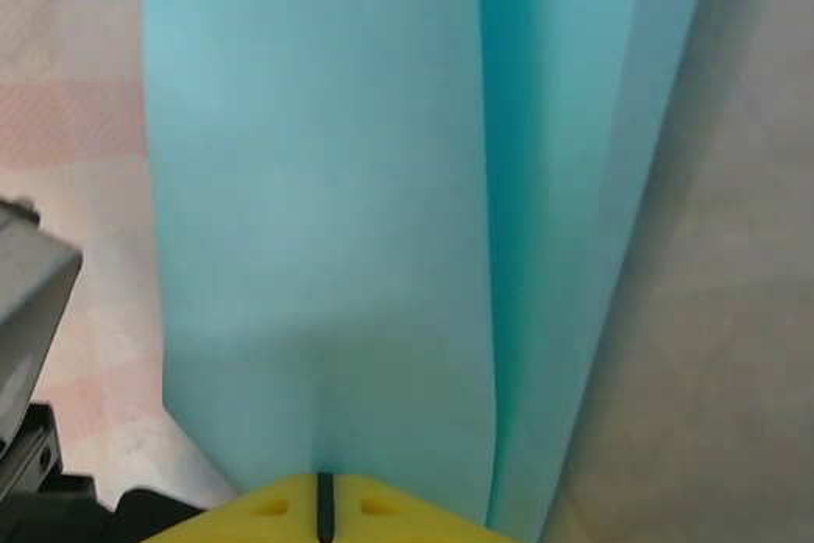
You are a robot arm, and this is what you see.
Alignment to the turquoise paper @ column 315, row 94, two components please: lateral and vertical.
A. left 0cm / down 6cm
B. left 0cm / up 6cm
B
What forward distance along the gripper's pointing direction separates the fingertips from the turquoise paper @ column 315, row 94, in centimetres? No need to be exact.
2cm
